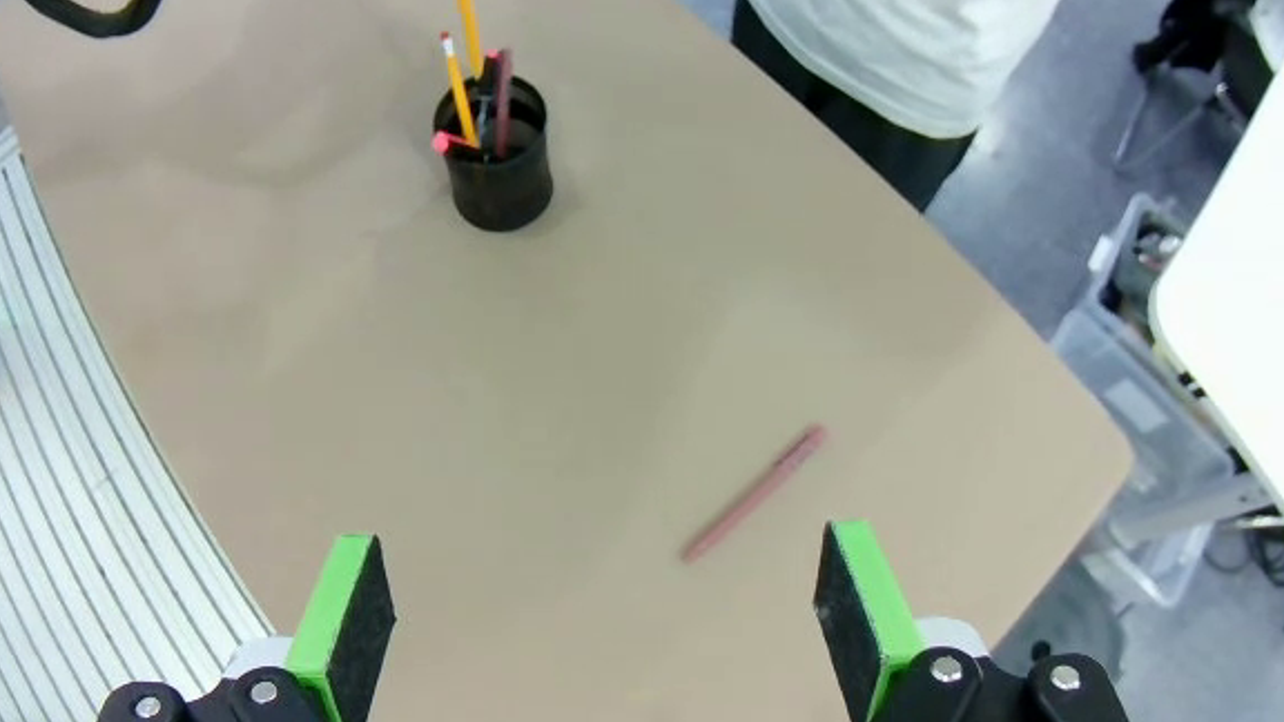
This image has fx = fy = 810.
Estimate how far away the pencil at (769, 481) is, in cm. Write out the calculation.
Actual size ≈ 13.9 cm
Edge pixels: (687, 561), (823, 429)
Apparent size = sqrt((823 - 687)^2 + (561 - 429)^2) = 190 px
Depth = focal length * actual size / apparent size = 810 * 13.9 / 190 = 59.3 cm
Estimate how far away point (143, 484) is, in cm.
69.8
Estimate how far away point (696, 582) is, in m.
0.541
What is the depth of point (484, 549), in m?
0.552
